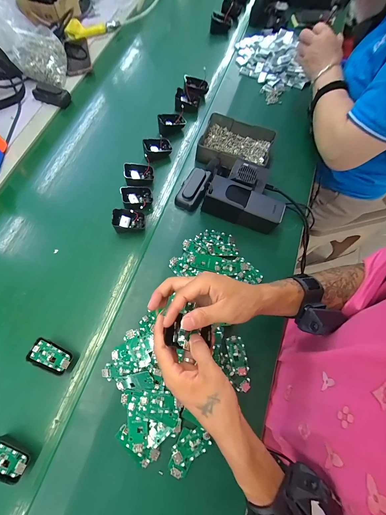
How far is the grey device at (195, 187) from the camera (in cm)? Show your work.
Endpoints: (204, 169), (182, 209)
True size ≈ 10.3 cm
Size in the image = √((204 - 182)² + (209 - 169)²) = 46 px
Focal length ≈ 230 px
Distance from the camera = focal length · true size / size in the image = 230 · 10.3 / 46 = 51.5 cm
